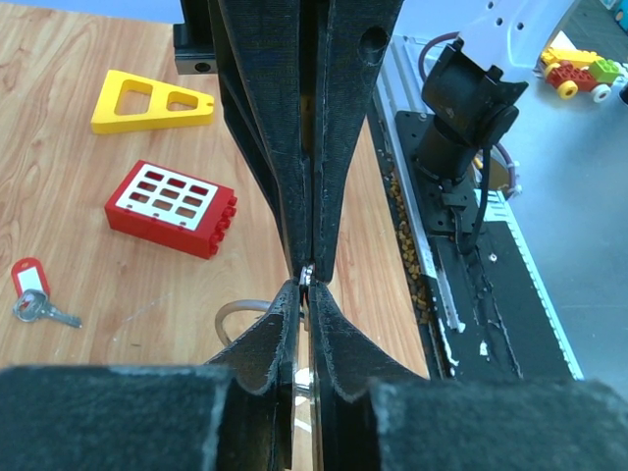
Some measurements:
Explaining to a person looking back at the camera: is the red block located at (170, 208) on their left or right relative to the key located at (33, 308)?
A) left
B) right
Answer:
A
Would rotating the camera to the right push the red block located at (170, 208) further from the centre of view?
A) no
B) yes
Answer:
B
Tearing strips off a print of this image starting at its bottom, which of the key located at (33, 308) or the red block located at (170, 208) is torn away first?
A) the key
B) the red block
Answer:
A
